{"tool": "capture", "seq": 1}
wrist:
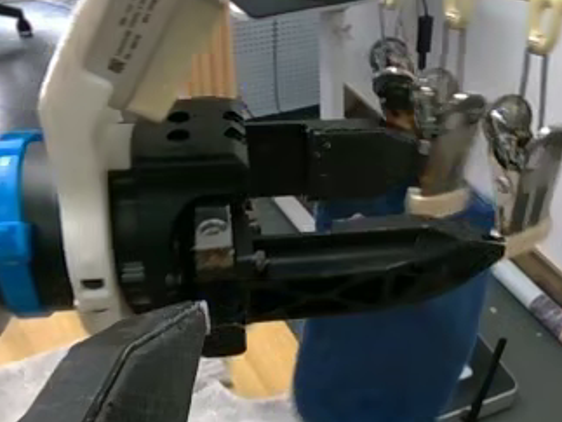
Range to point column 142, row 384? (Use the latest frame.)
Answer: Point column 142, row 384 sits about 8.2 cm away.
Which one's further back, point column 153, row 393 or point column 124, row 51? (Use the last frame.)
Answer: Point column 124, row 51, it's more distant.
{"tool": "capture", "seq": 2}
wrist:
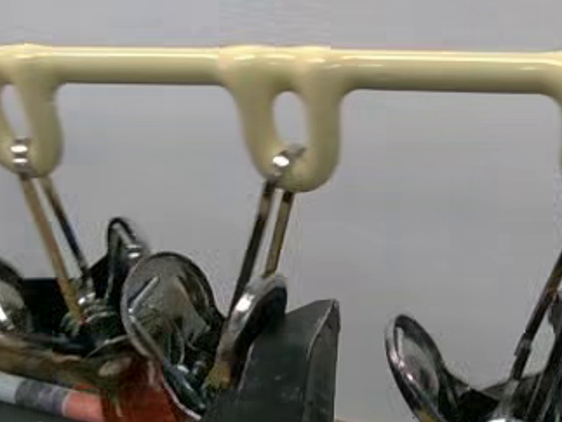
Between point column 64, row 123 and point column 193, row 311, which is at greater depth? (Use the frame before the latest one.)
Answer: Point column 64, row 123 lies farther out.
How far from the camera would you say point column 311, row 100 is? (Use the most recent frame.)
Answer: About 10.6 cm from the camera.
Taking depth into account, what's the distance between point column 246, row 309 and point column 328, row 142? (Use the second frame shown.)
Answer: It comes to 3.4 cm.
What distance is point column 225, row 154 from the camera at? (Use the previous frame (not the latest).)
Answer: Around 18.3 cm.
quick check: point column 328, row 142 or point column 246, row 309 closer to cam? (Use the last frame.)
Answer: It looks like point column 246, row 309 is nearer.
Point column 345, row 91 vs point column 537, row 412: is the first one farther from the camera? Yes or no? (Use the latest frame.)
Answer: Yes
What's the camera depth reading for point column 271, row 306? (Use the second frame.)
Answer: Its depth is about 9.2 cm.
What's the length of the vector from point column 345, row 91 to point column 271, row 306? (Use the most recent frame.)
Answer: Around 3.5 cm, point to point.
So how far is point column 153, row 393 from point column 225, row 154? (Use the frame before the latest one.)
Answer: Around 10.5 cm.
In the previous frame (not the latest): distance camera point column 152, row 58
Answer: I'd say 16.0 cm.
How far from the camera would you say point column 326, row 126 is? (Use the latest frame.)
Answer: 10.9 cm or so.
